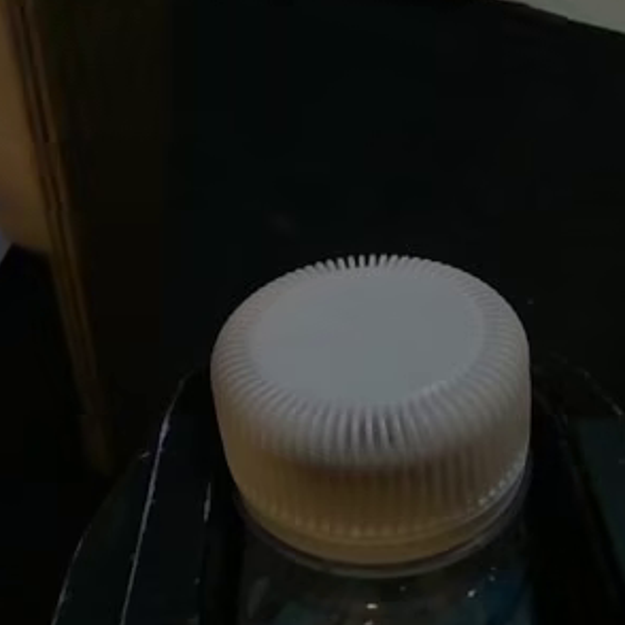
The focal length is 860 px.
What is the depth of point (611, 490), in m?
0.069
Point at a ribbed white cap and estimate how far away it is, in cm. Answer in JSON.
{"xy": [370, 383], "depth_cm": 6.9}
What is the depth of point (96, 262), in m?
0.338
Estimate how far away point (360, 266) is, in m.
0.088
